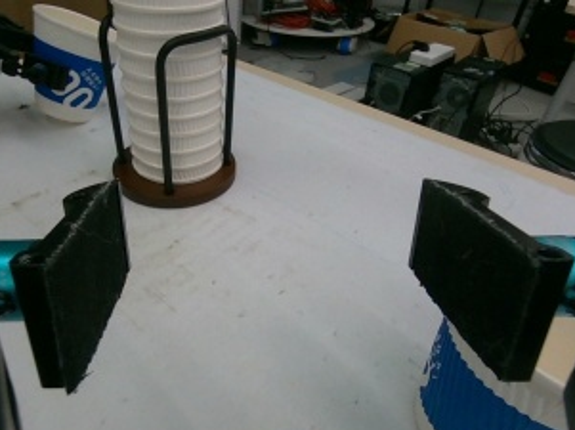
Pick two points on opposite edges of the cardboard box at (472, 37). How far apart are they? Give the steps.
True size ≈ 66.1 cm
Endpoints: (394, 28), (519, 43)
Size in the image = √((519 − 394)² + (43 − 28)²) = 126 px
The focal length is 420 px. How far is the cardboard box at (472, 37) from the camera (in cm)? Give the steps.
Distance from the camera = focal length × true size / size in the image = 420 × 66.1 / 126 = 220.3 cm
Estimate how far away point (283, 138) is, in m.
0.430
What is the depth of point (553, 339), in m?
0.137
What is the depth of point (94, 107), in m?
0.442
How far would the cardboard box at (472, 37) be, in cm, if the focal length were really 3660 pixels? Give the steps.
Distance from the camera = focal length × true size / size in the image = 3660 × 66.1 / 126 = 1920.0 cm
